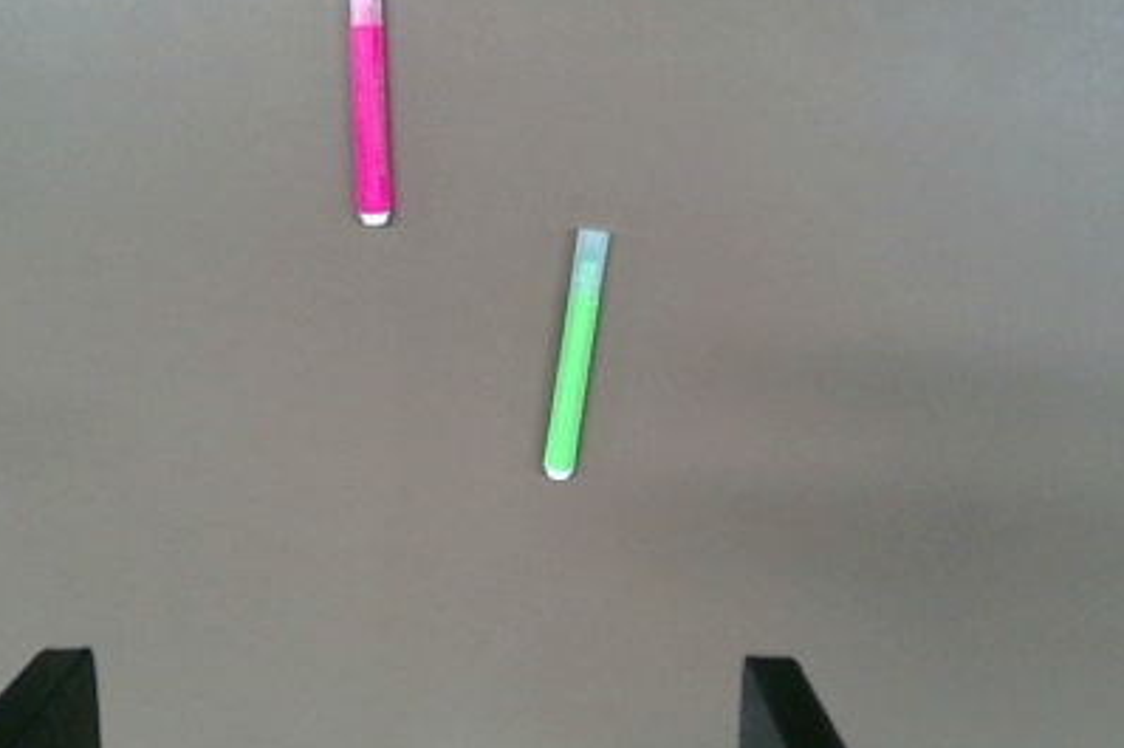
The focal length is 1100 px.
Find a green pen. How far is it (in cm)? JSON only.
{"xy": [594, 241], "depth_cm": 55.5}
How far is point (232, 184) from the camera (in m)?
0.554
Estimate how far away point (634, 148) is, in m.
0.550
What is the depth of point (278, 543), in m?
0.590
